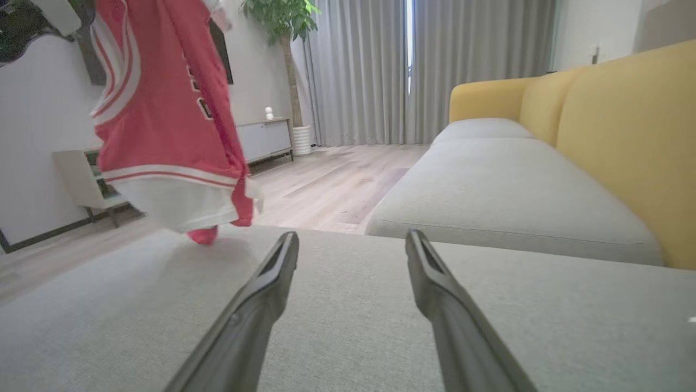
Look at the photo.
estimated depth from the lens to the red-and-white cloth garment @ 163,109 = 30.9 cm
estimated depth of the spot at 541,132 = 144.2 cm
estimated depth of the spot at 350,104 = 375.4 cm
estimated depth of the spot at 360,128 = 381.7 cm
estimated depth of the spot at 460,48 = 300.3 cm
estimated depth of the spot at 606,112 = 77.2 cm
